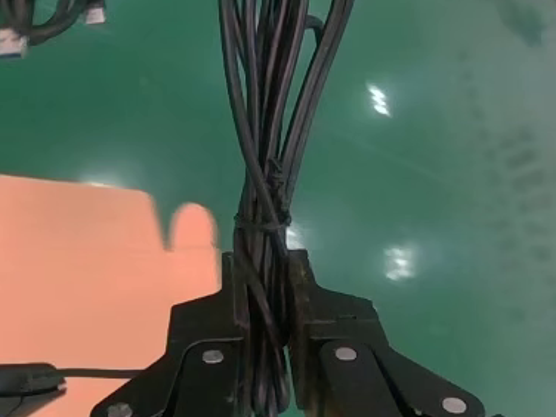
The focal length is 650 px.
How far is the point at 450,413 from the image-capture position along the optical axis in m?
0.100

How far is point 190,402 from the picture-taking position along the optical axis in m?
0.099

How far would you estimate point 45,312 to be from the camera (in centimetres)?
45.8

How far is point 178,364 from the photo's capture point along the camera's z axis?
0.112 metres
